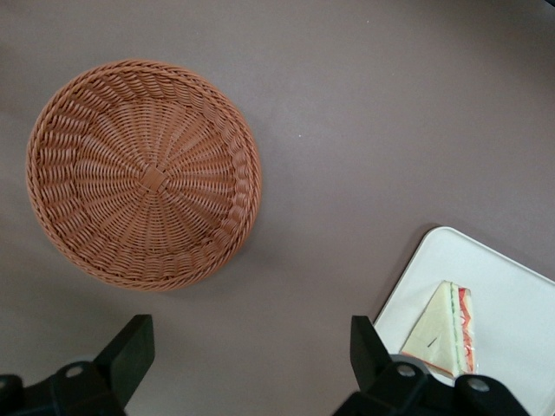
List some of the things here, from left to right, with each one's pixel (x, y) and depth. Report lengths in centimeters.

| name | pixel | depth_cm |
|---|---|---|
| brown wicker basket | [143, 175] | 46.3 |
| sandwich | [442, 338] | 51.3 |
| white tray | [514, 304] | 55.1 |

